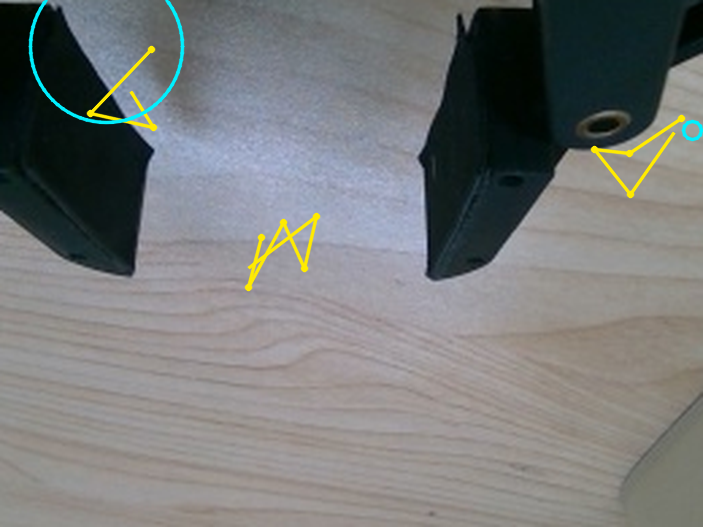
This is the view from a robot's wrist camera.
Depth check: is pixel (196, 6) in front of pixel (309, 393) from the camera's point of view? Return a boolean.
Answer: True
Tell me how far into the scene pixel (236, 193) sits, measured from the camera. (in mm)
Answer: 129 mm from the camera.
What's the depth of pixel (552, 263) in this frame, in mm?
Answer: 142 mm from the camera.
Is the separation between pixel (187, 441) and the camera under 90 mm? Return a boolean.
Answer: False
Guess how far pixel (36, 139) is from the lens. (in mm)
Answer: Around 69 mm.
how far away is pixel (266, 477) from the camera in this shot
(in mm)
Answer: It's roughly 181 mm from the lens.
